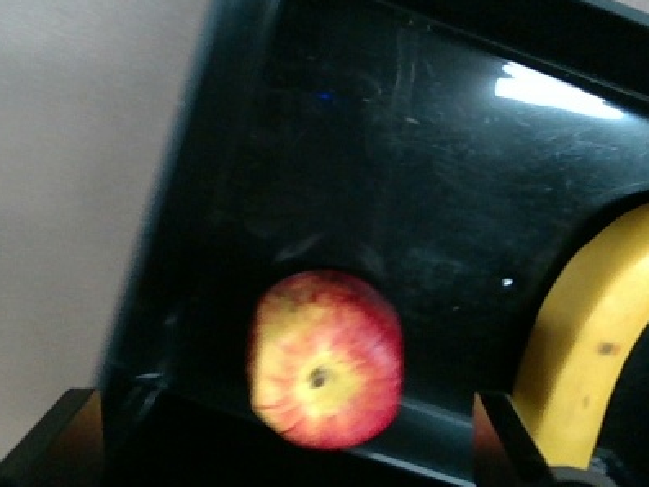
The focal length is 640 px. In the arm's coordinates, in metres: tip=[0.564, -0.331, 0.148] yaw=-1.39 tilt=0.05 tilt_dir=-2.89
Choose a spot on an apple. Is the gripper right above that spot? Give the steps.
Apple: at (326, 357)
Where the gripper would land: (301, 307)
Offset right in the picture ≈ 0.010 m
Offset up in the picture ≈ -0.018 m
Picture right, in the arm's axes = (cos(yaw), sin(yaw)) = (cos(-1.39), sin(-1.39)) = (0.180, -0.984)
Picture up, in the arm's axes = (-sin(yaw), cos(yaw)) = (0.984, 0.180)
Move = offset right × picture right + offset up × picture up = 0.010 × (0.180, -0.984) + (-0.018) × (0.984, 0.180) = (-0.016, -0.013) m
Goal = tip + move = (0.564, -0.331) + (-0.016, -0.013) = (0.548, -0.344) m
Length of the move = √((-0.016)² + (-0.013)²) = 0.021 m
Lined up (within 0.02 m)? 0.021 ≥ 0.02, so no
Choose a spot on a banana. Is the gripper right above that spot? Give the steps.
Banana: at (617, 309)
Where the gripper would land: (301, 307)
Offset right in the picture ≈ 0.138 m
Offset up in the picture ≈ -0.009 m
Picture right, in the arm's axes = (cos(yaw), sin(yaw)) = (cos(-1.39), sin(-1.39)) = (0.180, -0.984)
Picture up, in the arm's axes = (-sin(yaw), cos(yaw)) = (0.984, 0.180)
Move = offset right × picture right + offset up × picture up = 0.138 × (0.180, -0.984) + (-0.009) × (0.984, 0.180) = (0.016, -0.137) m
Goal = tip + move = (0.564, -0.331) + (0.016, -0.137) = (0.580, -0.468) m
Length of the move = √(0.016² + (-0.137)²) = 0.138 m
Lined up (within 0.02 m)? 0.138 ≥ 0.02, so no
